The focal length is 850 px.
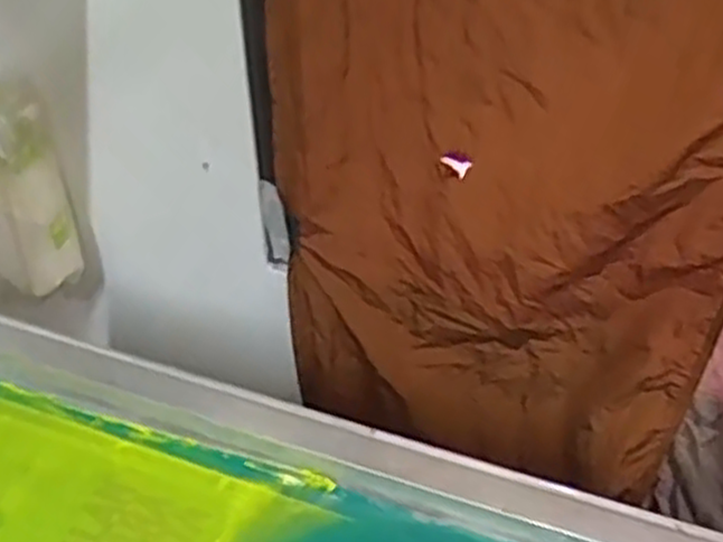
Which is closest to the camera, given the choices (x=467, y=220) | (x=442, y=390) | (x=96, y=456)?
(x=96, y=456)

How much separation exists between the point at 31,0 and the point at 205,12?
0.179 m

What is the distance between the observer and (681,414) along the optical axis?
76.2cm

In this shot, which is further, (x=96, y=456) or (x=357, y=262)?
(x=357, y=262)

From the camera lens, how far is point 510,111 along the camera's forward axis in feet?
2.179

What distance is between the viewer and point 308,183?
2.596 feet

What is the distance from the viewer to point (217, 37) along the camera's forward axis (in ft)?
2.402

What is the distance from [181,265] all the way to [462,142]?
0.385 m

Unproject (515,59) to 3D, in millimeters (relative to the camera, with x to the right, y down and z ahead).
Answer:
(114, -157, 635)

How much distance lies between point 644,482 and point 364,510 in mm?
374

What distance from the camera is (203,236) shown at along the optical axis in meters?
0.902

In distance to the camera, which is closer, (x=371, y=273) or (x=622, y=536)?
(x=622, y=536)

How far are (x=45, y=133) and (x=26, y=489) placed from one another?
410 millimetres

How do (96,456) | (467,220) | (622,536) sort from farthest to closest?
(467,220) > (96,456) > (622,536)

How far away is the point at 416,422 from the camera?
3.009 feet

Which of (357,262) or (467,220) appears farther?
(357,262)

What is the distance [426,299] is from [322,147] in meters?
0.184

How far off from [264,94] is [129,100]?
0.509 ft

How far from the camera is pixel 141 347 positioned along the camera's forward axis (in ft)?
3.521

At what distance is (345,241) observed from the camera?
820mm

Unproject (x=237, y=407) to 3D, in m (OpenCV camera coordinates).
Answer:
(-0.092, 0.101, 0.624)

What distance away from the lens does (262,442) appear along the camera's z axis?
615mm

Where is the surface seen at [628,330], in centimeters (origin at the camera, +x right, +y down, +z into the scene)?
(23.6, 5.3, 74.5)
